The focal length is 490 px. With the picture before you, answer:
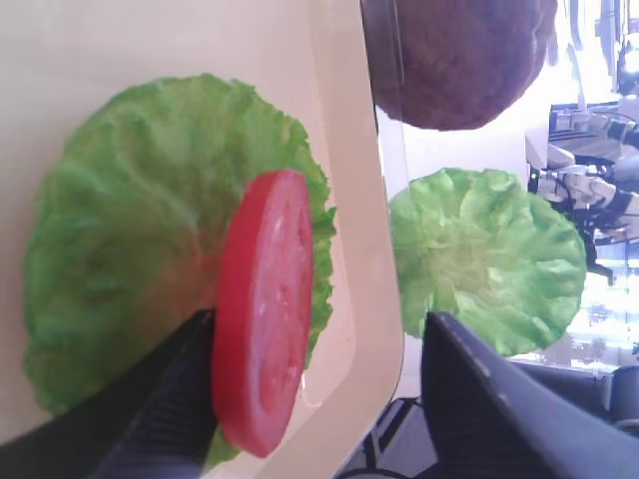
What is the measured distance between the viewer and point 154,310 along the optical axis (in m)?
0.13

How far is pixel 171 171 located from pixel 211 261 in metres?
0.03

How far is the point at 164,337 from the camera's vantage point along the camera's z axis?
13.4 cm

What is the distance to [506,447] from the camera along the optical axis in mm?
74

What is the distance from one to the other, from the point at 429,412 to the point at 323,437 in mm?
123

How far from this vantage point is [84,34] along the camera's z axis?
13.7 centimetres

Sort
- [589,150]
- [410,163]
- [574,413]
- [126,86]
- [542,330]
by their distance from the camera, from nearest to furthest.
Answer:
[574,413] → [126,86] → [542,330] → [410,163] → [589,150]

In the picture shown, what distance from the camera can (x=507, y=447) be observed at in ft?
0.24

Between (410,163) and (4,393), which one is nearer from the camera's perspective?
(4,393)

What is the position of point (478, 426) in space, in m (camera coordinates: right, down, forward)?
(0.028, 0.036, 0.086)

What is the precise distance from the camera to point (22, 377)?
4.94 inches

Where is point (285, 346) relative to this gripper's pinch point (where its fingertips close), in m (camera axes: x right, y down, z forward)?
(-0.010, 0.004, 0.000)

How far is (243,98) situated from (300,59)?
0.237 ft

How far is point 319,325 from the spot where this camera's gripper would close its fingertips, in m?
0.07

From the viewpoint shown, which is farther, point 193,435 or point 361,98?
point 361,98

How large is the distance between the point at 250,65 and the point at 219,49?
17mm

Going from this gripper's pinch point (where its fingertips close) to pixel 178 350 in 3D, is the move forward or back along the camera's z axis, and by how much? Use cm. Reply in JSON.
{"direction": "back", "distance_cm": 2.7}

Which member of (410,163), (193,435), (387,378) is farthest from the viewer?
(410,163)

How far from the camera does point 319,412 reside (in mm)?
233

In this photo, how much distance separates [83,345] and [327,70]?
0.16 meters

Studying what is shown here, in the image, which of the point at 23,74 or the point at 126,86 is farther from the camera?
the point at 126,86

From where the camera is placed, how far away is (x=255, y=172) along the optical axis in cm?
16.5

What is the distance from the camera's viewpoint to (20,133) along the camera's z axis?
4.87 inches

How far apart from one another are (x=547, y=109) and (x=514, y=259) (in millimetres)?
917

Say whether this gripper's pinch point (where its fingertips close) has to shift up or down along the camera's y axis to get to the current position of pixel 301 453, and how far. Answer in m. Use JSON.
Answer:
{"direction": "down", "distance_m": 0.074}

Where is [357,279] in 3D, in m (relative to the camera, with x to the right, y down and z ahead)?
(0.020, 0.032, 0.256)

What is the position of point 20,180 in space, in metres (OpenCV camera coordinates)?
(-0.075, -0.010, 0.124)
